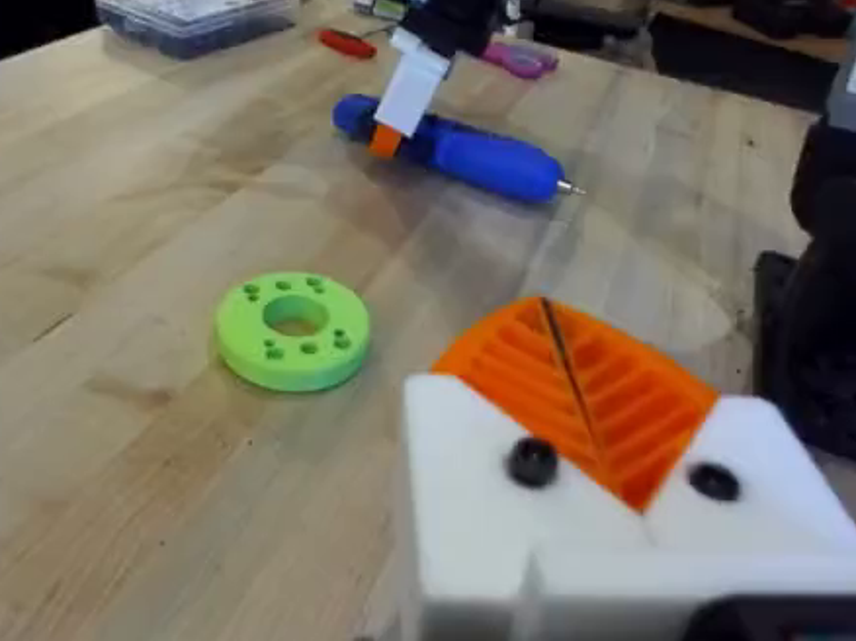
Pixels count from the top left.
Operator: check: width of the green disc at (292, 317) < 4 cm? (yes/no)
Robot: No.
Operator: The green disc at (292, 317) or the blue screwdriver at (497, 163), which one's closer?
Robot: The green disc.
